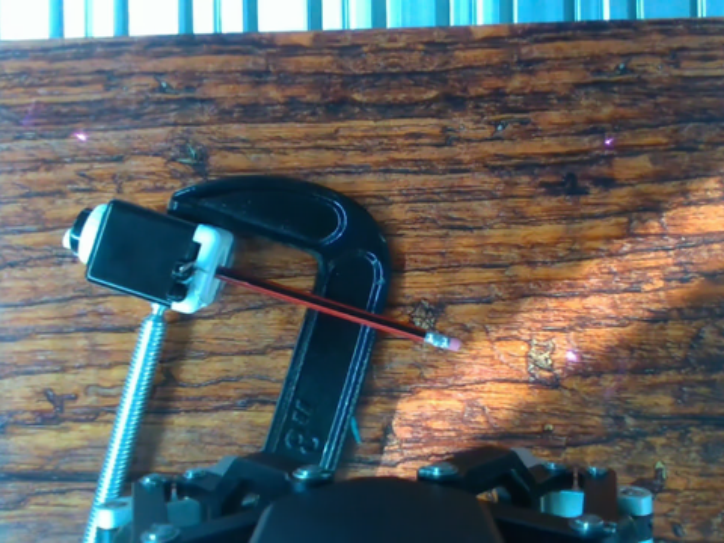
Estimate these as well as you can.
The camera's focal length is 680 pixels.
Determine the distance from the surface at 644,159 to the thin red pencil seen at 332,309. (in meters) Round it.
About 0.22 m apart.

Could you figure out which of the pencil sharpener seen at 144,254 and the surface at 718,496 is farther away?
the surface at 718,496

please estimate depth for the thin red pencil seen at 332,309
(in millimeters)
386 mm or so.

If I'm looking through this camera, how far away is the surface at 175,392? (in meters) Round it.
About 0.43 m from the camera.

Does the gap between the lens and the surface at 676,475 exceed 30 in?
no

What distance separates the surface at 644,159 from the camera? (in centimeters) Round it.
It's 42 cm away.

